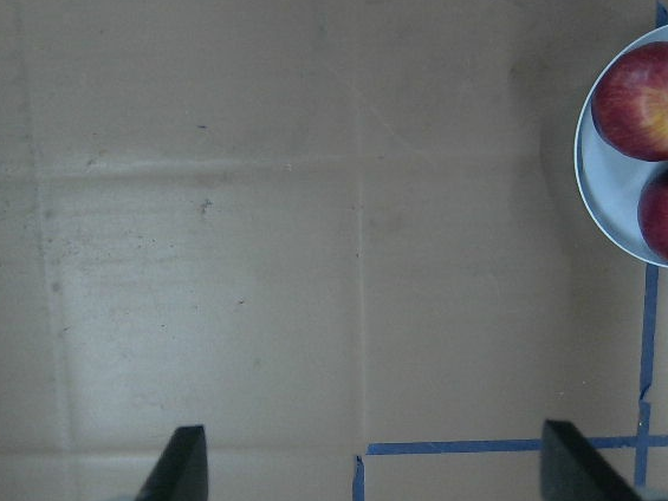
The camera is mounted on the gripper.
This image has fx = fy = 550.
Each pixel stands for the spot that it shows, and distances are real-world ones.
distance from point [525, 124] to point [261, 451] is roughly 34 cm
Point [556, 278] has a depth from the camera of 44 cm.
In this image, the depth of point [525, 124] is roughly 42 cm.
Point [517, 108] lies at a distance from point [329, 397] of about 27 cm.
